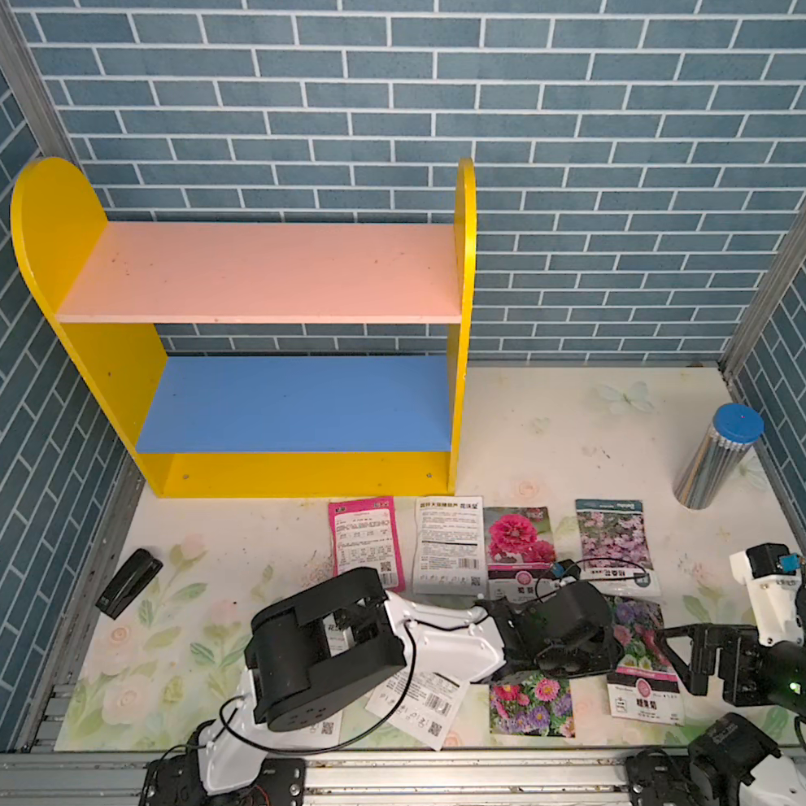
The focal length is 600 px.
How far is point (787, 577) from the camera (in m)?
0.56
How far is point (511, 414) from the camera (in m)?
1.16
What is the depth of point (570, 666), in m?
0.74
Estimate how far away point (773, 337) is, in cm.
114.1
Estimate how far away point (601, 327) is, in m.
1.20
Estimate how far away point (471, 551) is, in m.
0.97
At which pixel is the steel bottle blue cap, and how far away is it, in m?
(721, 447), 0.901 m
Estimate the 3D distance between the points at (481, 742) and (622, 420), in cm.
63.7
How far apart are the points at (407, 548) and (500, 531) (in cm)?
15.7
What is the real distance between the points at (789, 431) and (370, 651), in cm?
95.0
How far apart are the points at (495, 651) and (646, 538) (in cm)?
46.4
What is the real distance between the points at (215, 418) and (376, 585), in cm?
53.1
